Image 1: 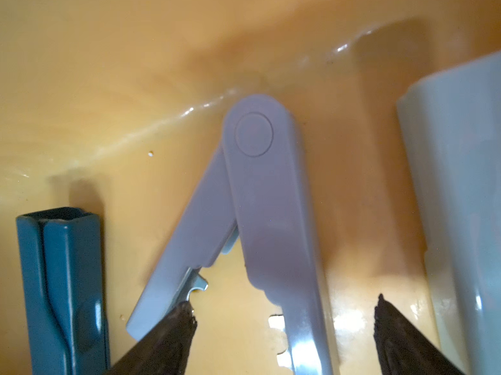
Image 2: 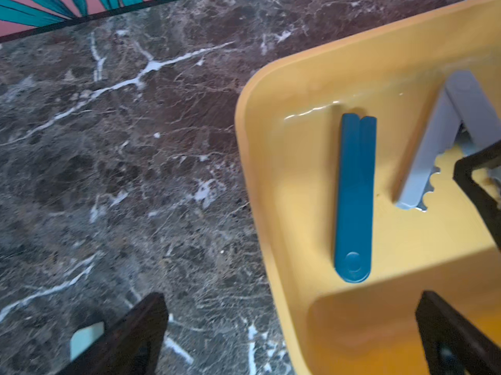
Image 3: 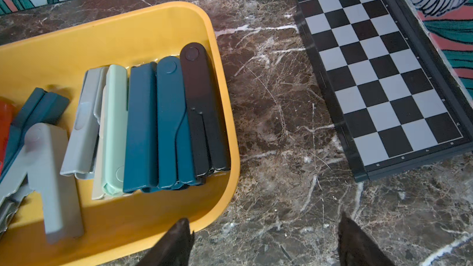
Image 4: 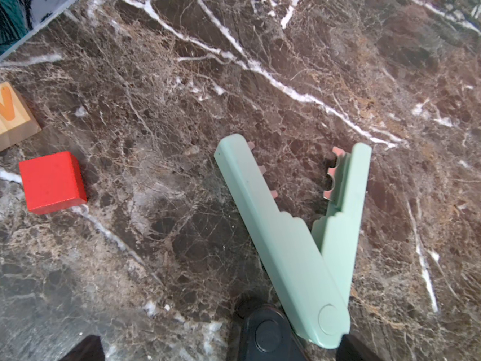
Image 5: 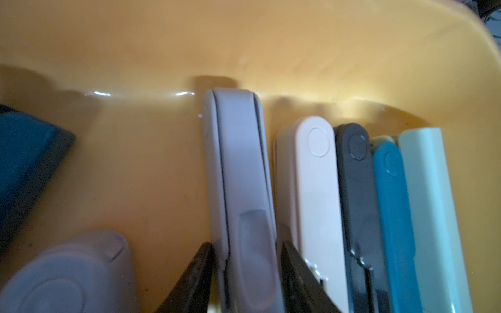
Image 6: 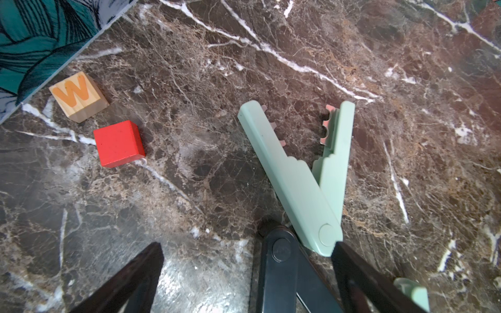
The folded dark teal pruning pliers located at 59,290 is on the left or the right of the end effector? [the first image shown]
left
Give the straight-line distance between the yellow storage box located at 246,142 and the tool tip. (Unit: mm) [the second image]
130 mm
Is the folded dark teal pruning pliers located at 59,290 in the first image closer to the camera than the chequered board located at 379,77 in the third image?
yes
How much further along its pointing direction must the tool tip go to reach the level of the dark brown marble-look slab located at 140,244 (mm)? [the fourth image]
75 mm
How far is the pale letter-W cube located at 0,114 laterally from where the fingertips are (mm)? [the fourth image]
left by 137 mm
